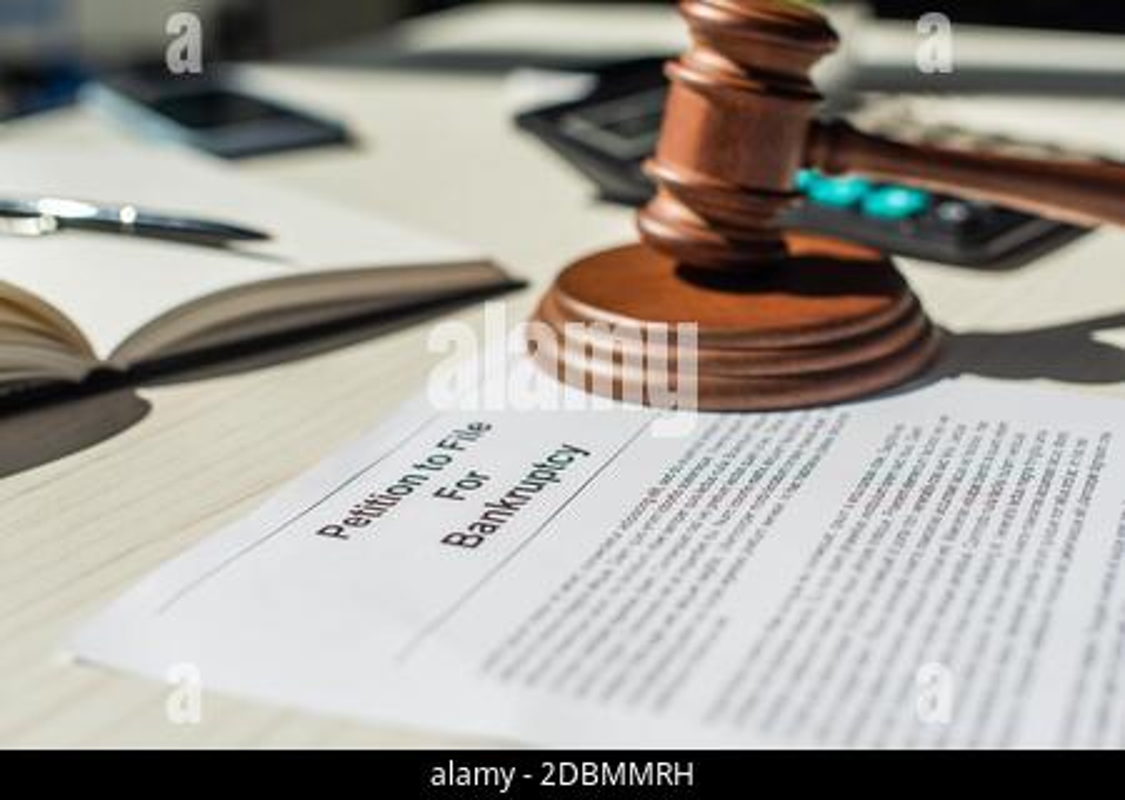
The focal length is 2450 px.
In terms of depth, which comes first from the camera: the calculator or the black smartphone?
Pretty sure it's the calculator.

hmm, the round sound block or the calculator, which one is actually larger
The bigger one is the calculator.

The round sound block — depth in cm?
It's roughly 67.7 cm from the lens.

